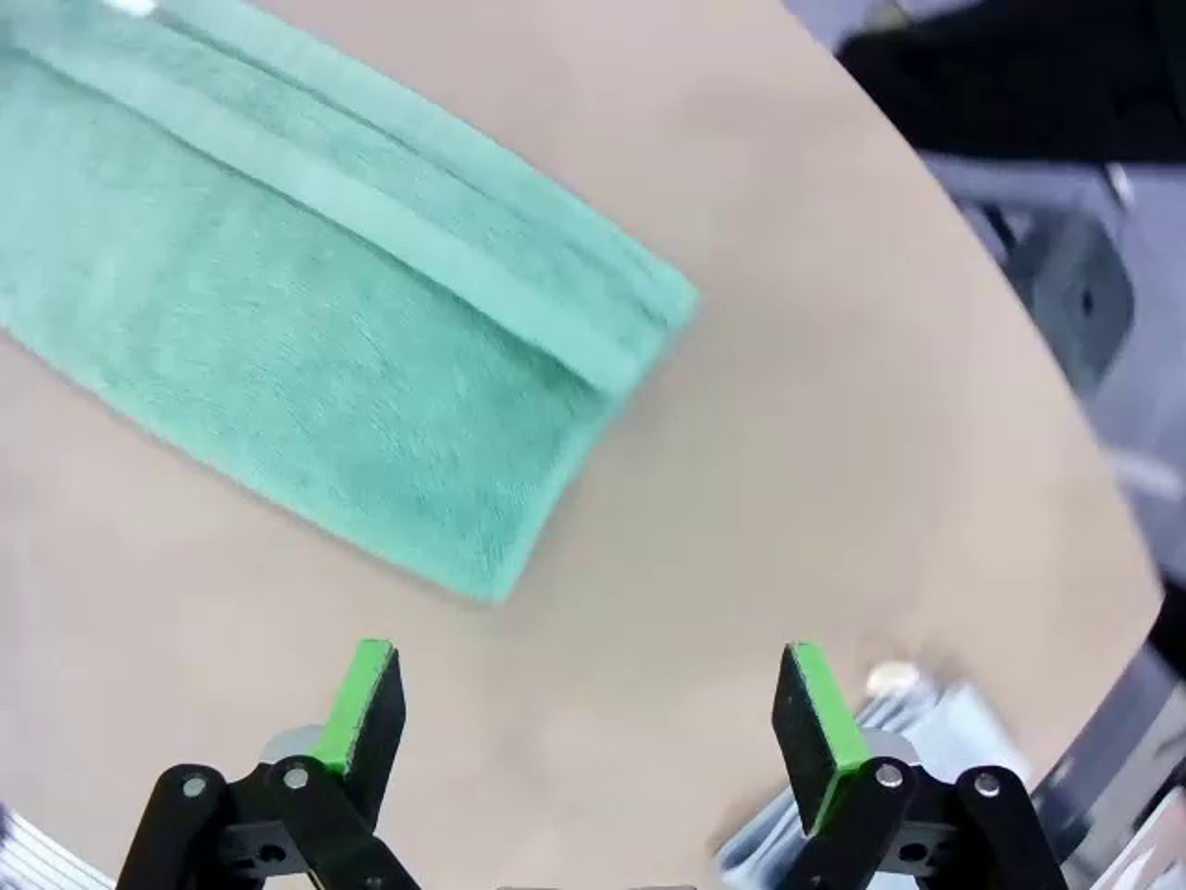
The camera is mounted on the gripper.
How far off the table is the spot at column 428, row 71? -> 0.0 cm
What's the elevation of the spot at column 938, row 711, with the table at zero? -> 2.3 cm
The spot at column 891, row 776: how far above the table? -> 19.6 cm
